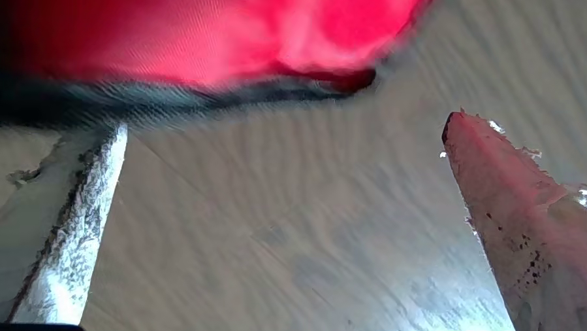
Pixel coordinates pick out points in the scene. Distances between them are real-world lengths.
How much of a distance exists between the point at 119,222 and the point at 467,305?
0.22 metres

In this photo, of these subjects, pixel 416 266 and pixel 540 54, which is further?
pixel 416 266

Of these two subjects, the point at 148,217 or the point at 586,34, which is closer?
the point at 586,34

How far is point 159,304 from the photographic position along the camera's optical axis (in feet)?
0.93

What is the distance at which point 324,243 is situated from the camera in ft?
0.83

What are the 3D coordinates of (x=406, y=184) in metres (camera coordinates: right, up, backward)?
(0.059, -0.010, -0.232)

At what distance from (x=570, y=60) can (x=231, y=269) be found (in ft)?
0.68

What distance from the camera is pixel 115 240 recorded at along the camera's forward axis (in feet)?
0.84

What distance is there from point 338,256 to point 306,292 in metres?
0.04

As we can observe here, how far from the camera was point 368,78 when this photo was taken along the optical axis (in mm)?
204

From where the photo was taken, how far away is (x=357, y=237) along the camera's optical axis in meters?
0.25

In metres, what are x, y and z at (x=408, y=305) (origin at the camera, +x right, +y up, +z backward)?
(0.071, -0.088, -0.277)

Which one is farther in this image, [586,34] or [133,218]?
[133,218]

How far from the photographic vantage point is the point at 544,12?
0.19 metres

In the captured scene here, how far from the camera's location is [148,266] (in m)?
0.27

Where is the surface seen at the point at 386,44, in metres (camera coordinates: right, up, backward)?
(0.041, 0.054, -0.192)

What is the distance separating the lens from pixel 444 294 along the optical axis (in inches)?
10.69

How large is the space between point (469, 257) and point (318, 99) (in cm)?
13.2

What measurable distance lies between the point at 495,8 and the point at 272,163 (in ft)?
0.41

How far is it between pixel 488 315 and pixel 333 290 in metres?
0.10

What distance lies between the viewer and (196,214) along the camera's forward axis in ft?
0.80
